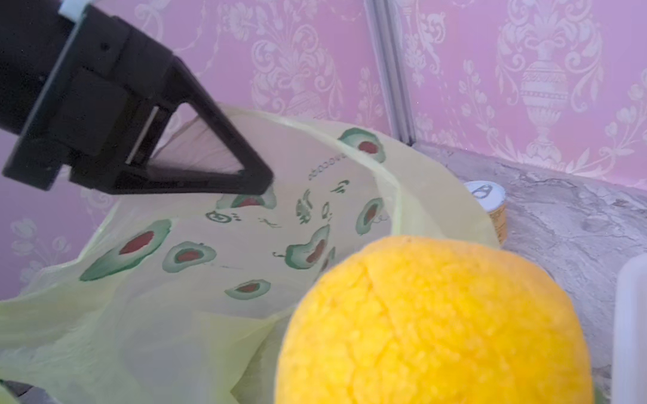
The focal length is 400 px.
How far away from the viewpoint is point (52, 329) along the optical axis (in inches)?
8.96

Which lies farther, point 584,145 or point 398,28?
point 398,28

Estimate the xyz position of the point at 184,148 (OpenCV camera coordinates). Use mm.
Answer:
(-68, -25, 238)

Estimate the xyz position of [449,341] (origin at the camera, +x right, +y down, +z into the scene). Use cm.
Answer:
(2.0, 2.1, 5.9)

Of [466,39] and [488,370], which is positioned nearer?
[488,370]

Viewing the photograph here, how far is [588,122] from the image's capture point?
53.6 cm

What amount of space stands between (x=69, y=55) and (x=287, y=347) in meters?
0.159

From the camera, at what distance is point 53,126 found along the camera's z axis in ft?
0.604

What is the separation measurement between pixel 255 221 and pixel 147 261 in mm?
63

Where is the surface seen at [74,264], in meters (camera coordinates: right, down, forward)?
(-0.122, 0.032, 0.243)

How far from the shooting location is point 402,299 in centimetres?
6.6

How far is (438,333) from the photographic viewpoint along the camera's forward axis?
0.061 m

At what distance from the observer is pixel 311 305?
75 mm

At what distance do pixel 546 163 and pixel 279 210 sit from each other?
537 millimetres

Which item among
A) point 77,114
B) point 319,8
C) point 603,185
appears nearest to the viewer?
point 77,114

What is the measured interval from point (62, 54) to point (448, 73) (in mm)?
653

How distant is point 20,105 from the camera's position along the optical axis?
0.657ft

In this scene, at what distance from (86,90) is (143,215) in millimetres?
83

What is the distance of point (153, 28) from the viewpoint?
24.02 inches

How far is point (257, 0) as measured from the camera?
2.212 ft

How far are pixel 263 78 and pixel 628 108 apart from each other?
55.0 centimetres

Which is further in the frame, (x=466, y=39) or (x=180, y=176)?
(x=466, y=39)

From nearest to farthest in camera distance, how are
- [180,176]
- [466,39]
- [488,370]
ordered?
[488,370] → [180,176] → [466,39]
